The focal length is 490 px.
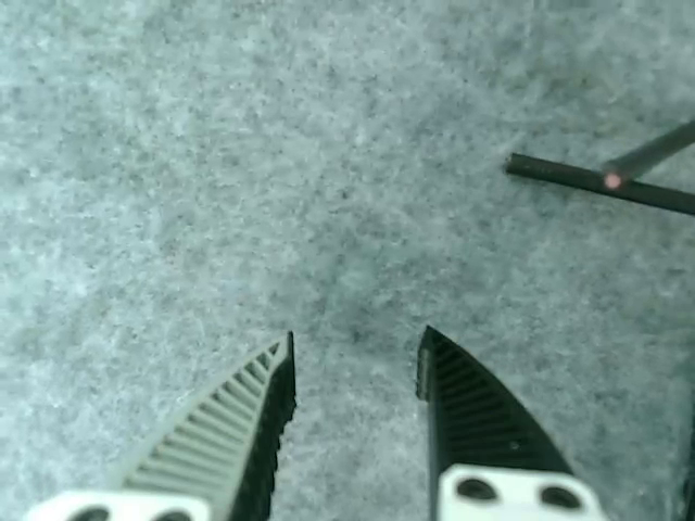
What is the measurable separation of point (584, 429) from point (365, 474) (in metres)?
0.066

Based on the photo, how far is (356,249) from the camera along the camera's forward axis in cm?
13.5

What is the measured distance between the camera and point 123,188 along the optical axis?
13.1cm

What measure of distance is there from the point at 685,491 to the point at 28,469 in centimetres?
19.6

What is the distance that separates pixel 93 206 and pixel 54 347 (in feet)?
0.135

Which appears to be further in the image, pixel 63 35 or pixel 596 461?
pixel 596 461

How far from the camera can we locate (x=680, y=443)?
0.481ft

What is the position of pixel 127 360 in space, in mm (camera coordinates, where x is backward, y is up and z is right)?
(-137, -28, -61)

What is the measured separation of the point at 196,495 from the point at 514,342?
97mm

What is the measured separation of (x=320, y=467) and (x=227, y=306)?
5.5 centimetres

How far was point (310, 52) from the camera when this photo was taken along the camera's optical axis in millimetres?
127

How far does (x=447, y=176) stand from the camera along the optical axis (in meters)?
0.133

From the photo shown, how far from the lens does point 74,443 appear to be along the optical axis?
0.461ft

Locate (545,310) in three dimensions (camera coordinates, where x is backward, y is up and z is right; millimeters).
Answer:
(-139, -14, 56)

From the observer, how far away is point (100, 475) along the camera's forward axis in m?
0.142

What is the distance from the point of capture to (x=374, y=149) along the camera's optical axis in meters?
0.131

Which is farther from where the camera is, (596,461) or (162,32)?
(596,461)

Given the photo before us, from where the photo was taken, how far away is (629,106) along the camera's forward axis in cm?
13.2

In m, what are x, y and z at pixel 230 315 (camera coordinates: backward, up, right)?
(-0.137, -0.015, -0.032)

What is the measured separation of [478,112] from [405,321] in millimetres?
60
